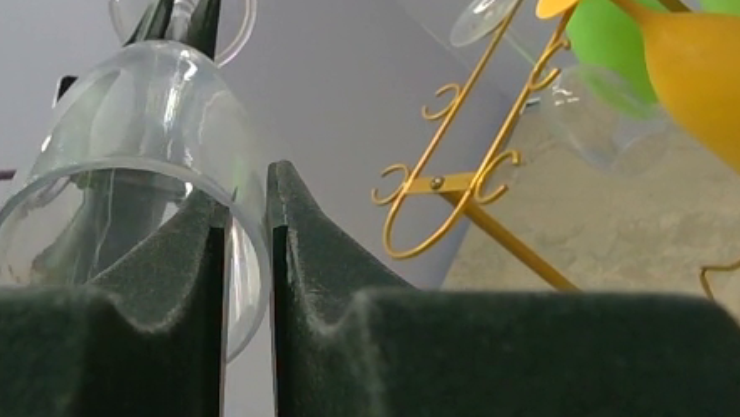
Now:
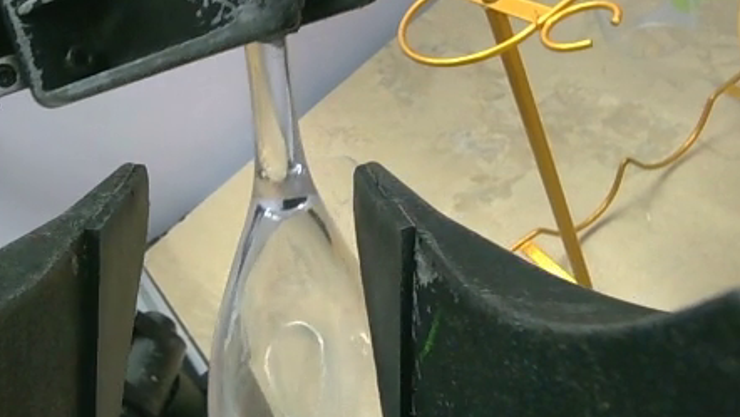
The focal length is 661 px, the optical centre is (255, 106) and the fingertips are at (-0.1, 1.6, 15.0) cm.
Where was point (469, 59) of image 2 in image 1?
[435, 237]
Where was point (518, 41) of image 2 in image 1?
[462, 208]
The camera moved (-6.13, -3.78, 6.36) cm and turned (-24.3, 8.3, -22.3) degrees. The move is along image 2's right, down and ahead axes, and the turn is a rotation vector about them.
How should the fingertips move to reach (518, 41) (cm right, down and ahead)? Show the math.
In image 1: (462, 208)
Lens distortion: small
Corrected for the turn = (462, 208) rotated by (24.3, -8.3, 22.3) degrees = (364, -17)
Disparity in x = 364 - 518 = -154 px
Pixels from centre = 364 - 255 = 109 px
Depth = (focal length * move right - pixels from centre * move ahead) / disparity = (661 * (-6.13) - 109 * 6.36) / (-154) = (-4051.93 - 693.24) / (-154) = -4745.17 / (-154) = 30.8 cm
Right of the camera = (x - centre x) * depth / focal length = (518 - 255) * 30.8 / 661 = 12.3 cm
Down from the camera = (y - centre y) * depth / focal length = (41 - 106) * 30.8 / 661 = -3.0 cm
From the fingertips = (right, down, depth) - fingertips = (12.3, -3.0, 30.8) - (-0.1, 1.6, 15.0) = (12.4, -4.6, 15.8) cm
Between the fingers? no
